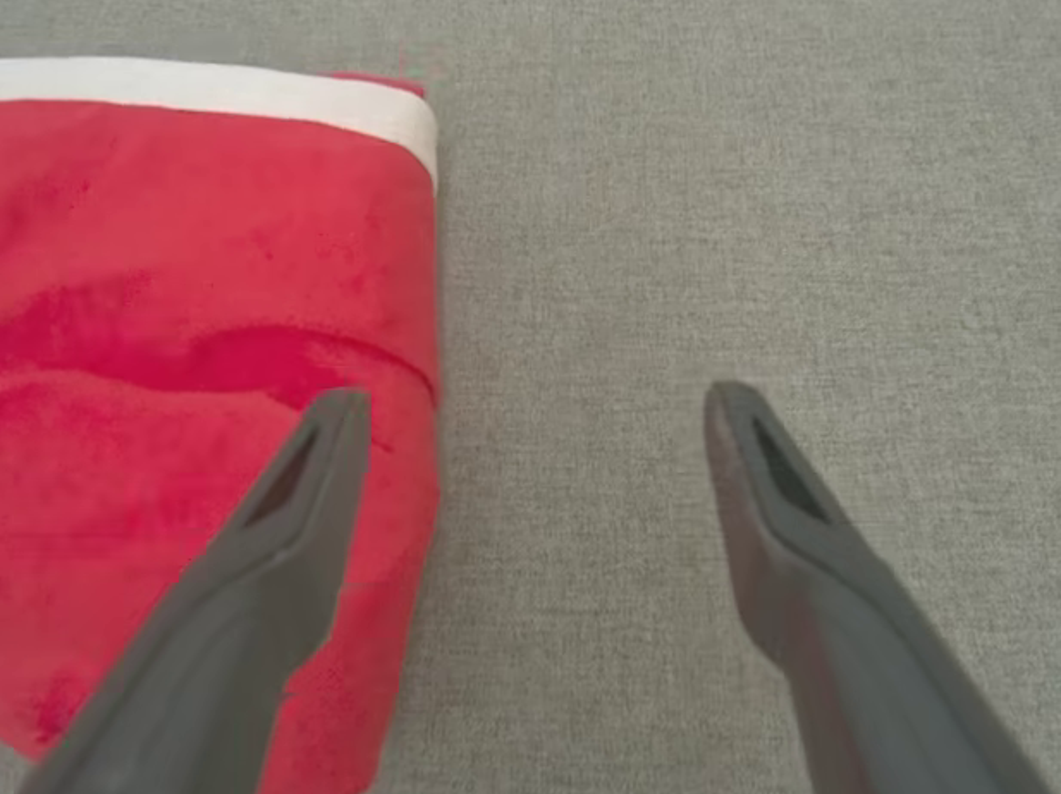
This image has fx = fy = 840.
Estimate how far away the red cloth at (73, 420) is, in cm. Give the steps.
Real size ~ 15.8 cm
Opposite edges: (8, 741), (146, 62)
Size in the image = sqrt((146 - 8)**2 + (741 - 62)**2) = 693 px
Depth = focal length * real size / size in the image = 840 * 15.8 / 693 = 19.2 cm
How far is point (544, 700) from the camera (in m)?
0.183
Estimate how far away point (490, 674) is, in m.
0.185
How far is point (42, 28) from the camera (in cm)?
27.3
